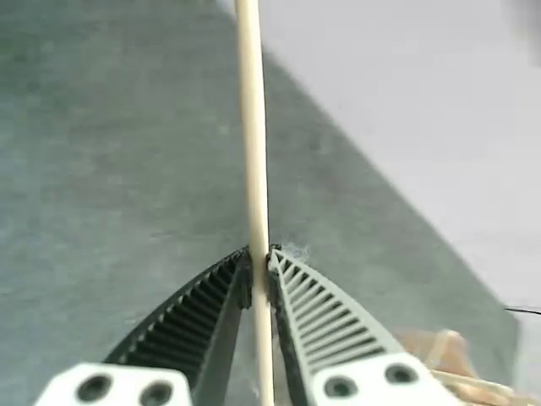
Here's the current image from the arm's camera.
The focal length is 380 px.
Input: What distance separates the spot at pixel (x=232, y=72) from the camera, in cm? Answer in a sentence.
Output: In this image, the depth of the spot at pixel (x=232, y=72) is roughly 37.9 centimetres.
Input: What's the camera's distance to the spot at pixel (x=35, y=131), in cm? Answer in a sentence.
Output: The distance between the lens and the spot at pixel (x=35, y=131) is 25.6 centimetres.
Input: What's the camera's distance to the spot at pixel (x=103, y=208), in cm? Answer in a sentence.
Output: The estimated depth of the spot at pixel (x=103, y=208) from the camera is 27.7 centimetres.
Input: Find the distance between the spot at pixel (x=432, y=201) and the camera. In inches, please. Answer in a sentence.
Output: In camera coordinates, the spot at pixel (x=432, y=201) has a depth of 20.5 inches.
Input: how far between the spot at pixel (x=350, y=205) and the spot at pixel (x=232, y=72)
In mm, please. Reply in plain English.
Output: Straight-line distance, the spot at pixel (x=350, y=205) to the spot at pixel (x=232, y=72): 224 millimetres.
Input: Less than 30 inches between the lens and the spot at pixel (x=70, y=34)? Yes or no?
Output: yes
